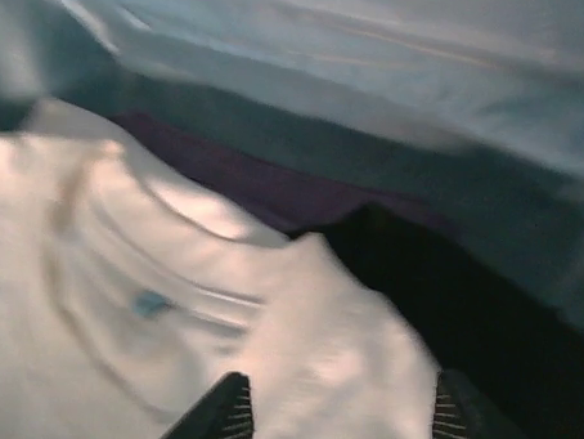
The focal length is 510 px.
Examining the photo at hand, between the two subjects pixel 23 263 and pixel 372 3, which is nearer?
pixel 372 3

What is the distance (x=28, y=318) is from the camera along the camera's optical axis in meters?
0.250

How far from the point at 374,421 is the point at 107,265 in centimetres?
13.8

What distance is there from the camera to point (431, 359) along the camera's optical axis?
0.556 ft

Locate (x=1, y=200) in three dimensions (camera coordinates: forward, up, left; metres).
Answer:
(0.268, 0.010, 0.147)

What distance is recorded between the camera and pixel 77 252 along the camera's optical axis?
0.788ft

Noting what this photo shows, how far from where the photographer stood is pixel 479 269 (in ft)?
0.569

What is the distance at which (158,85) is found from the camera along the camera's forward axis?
1.126ft

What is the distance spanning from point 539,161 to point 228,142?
0.183 metres

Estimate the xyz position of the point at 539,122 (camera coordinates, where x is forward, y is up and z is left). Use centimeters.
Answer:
(19.4, 3.9, -9.9)

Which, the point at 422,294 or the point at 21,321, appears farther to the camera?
the point at 21,321

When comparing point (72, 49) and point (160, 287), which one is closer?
point (160, 287)

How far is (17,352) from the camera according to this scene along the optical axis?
25.1 centimetres

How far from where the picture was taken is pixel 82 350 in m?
0.238

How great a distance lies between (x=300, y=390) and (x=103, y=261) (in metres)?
0.113

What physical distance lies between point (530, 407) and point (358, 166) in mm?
159

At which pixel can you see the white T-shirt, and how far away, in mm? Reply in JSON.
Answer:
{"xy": [79, 304], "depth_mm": 239}

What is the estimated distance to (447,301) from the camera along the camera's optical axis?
173mm
